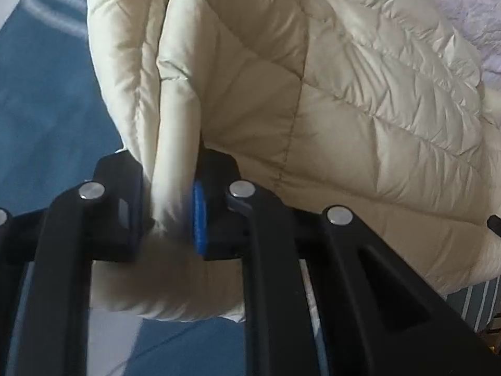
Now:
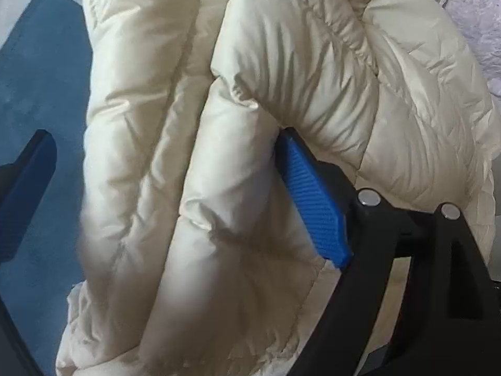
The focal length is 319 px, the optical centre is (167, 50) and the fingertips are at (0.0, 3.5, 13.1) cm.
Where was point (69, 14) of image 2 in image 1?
[35, 28]
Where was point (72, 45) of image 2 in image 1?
[38, 51]
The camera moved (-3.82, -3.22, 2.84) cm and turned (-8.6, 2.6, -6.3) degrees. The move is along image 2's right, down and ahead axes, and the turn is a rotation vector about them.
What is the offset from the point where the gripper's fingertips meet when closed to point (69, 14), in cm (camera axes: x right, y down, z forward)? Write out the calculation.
In image 1: (35, 28)
Lens distortion: small
With the camera's turn undone = (35, 28) rotated by (8.6, -2.6, 6.3) degrees = (20, -38)
Parallax in y = -38 - 14 = -52 px
Pixels from centre = -38 - 50 = -88 px
Depth = (focal length × move down - pixels from centre × move ahead) / parallax = (319 × (-3.22) - (-88) × 2.84) / (-52) = (-1027.18 - (-249.92)) / (-52) = -777.26 / (-52) = 14.9 cm
Right of the camera ≈ -4.8 cm
Down from the camera ≈ -1.8 cm
From the fingertips = (right, down, depth) - fingertips = (-4.8, -1.8, 14.9) - (0.0, 3.5, 13.1) = (-4.8, -5.3, 1.8) cm
If I closed now, would that point be between the fingertips? no
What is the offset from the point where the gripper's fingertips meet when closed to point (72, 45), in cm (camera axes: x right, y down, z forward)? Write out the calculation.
In image 1: (38, 51)
Lens distortion: small
With the camera's turn undone = (38, 51) rotated by (8.6, -2.6, 6.3) degrees = (22, -13)
Parallax in y = -13 - 45 = -58 px
Pixels from centre = -13 - 50 = -63 px
Depth = (focal length × move down - pixels from centre × move ahead) / parallax = (319 × (-3.22) - (-63) × 2.84) / (-58) = (-1027.18 - (-178.92)) / (-58) = -848.26 / (-58) = 14.6 cm
Right of the camera = (x - centre x) × depth / focal length = (72 - 167) × 14.6 / 319 = -4.3 cm
Down from the camera = (y - centre y) × depth / focal length = (45 - 50) × 14.6 / 319 = -0.2 cm
From the fingertips = (right, down, depth) - fingertips = (-4.3, -0.2, 14.6) - (0.0, 3.5, 13.1) = (-4.3, -3.7, 1.5) cm
If I closed now, would that point be between the fingertips? no
